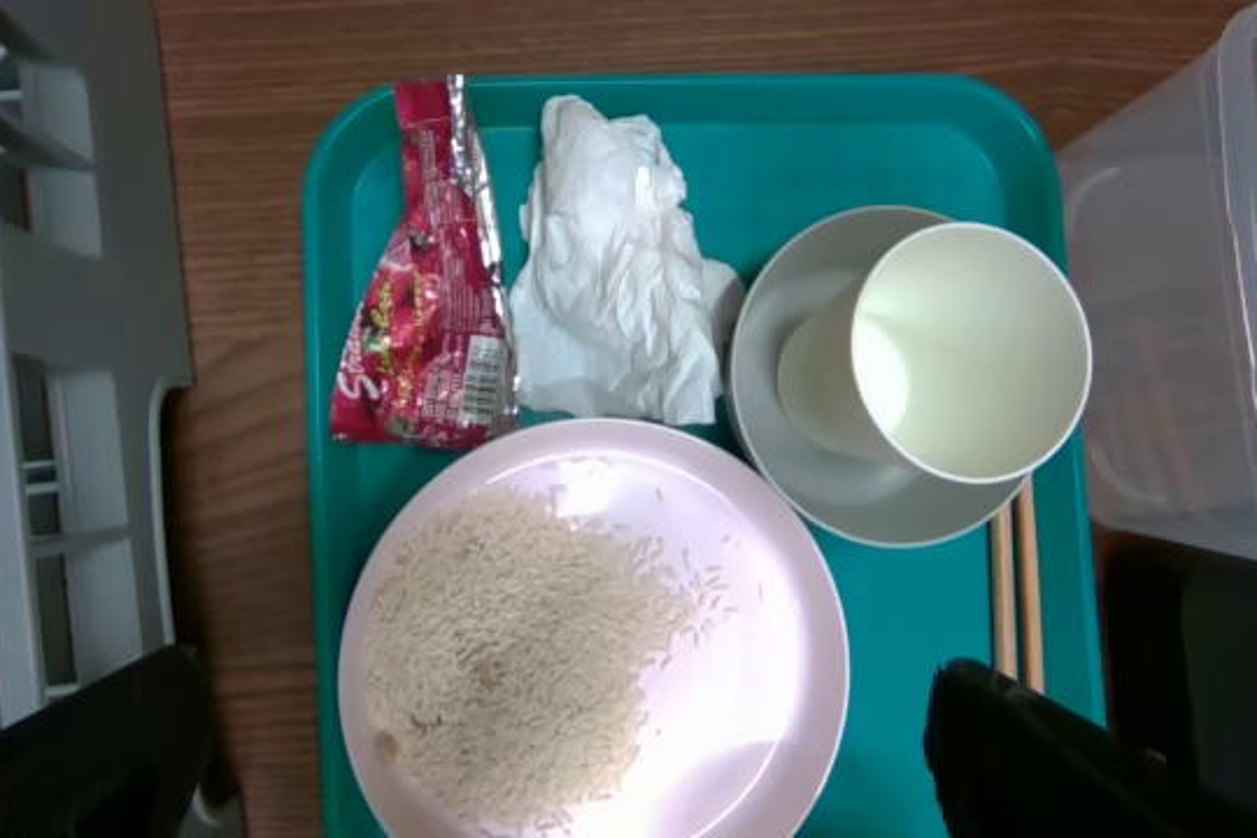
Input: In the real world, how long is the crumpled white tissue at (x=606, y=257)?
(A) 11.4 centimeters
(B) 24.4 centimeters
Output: A
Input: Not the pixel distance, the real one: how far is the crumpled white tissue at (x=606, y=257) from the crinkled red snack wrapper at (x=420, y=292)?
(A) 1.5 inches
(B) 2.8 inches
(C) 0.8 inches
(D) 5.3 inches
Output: B
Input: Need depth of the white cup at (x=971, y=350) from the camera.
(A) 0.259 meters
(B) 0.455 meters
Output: A
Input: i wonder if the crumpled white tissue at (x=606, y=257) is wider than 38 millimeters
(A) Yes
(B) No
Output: A
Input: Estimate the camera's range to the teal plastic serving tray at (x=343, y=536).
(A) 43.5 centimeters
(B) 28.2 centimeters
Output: B
